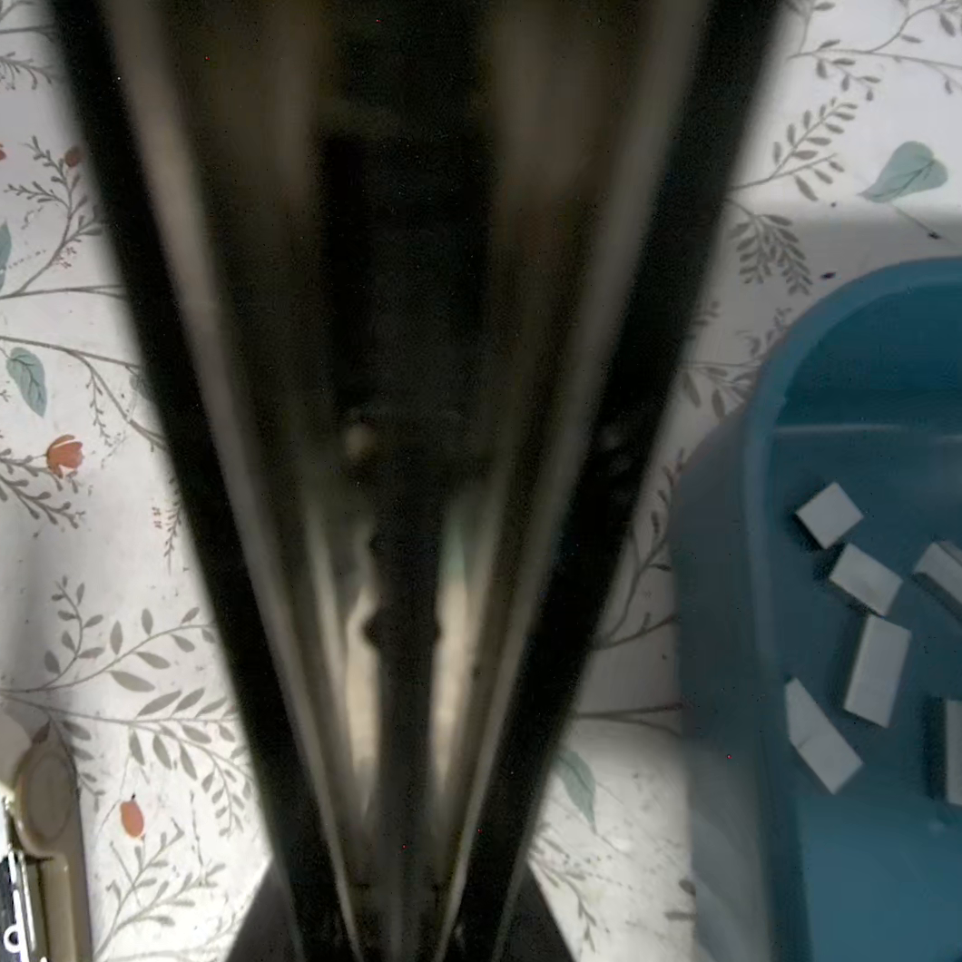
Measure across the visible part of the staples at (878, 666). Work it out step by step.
True span: about 2.7 cm
Opposite edges: (864, 719), (890, 622)
Span in pixels = sqrt((890 - 864)^2 + (719 - 622)^2) = 100 px
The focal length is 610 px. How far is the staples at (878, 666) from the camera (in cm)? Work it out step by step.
Distance = focal length * true span / span in pixels = 610 * 2.7 / 100 = 16.5 cm
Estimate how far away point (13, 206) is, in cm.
20.3
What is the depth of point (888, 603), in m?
0.178
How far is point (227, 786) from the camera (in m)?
0.173
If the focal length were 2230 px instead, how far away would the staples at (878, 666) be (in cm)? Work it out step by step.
Distance = focal length * true span / span in pixels = 2230 * 2.7 / 100 = 60.2 cm
